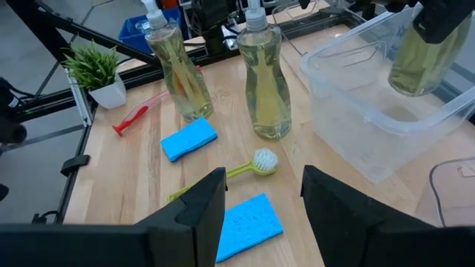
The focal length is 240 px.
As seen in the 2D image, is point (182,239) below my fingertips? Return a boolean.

True.

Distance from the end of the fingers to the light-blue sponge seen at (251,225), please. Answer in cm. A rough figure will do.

The straight-line distance between the gripper tips and the light-blue sponge seen at (251,225) is 25 cm.

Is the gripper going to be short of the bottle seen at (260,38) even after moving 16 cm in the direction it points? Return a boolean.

true

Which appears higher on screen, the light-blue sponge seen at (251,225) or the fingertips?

In the 2D image, the fingertips appear higher than the light-blue sponge seen at (251,225).

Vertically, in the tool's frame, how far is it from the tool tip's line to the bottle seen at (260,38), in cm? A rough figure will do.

Viewed through the wrist-mounted camera, the bottle seen at (260,38) is displaced vertically from the gripper's boresight by 6 cm up.

